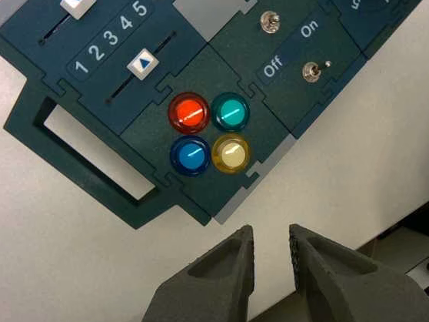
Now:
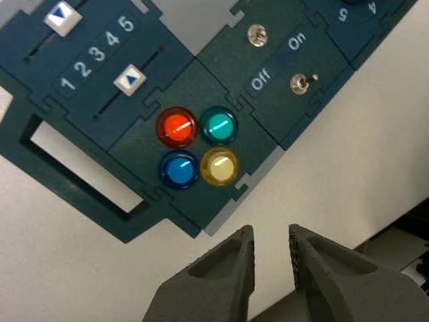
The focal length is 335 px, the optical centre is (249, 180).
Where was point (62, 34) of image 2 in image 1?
[77, 16]
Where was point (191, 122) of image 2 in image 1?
[203, 107]
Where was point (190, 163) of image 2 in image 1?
[201, 150]
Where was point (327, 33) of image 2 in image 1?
[340, 21]
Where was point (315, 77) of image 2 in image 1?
[328, 64]
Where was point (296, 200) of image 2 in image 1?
[306, 193]
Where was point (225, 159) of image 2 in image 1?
[237, 147]
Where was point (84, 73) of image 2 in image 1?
[98, 56]
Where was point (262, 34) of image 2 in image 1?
[275, 20]
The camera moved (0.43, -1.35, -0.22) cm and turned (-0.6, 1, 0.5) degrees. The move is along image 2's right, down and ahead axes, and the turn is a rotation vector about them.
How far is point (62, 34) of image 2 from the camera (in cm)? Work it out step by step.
Match in image 1: (77, 16)
Lens distortion: small
With the camera's turn undone = (77, 16) rotated by (0.6, -1, -0.5) degrees = (67, 12)
Shift in y = 12 - 34 = -22 px
Pixels from centre = 12 - 180 = -168 px
Depth = (focal length * move down - pixels from centre * move ahead) / shift = (335 * (-1.35) - (-168) * (-0.22)) / (-22) = (-452.25 - 36.96) / (-22) = -489.21 / (-22) = 22.2 cm
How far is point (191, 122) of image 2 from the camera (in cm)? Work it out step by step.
Match in image 1: (203, 107)
Lens distortion: small
With the camera's turn undone = (203, 107) rotated by (0.6, -1, -0.5) degrees = (196, 104)
Shift in y = 104 - 122 = -18 px
Pixels from centre = 104 - 180 = -76 px
Depth = (focal length * move down - pixels from centre * move ahead) / shift = (335 * (-1.35) - (-76) * (-0.22)) / (-18) = (-452.25 - 16.72) / (-18) = -468.97 / (-18) = 26.1 cm
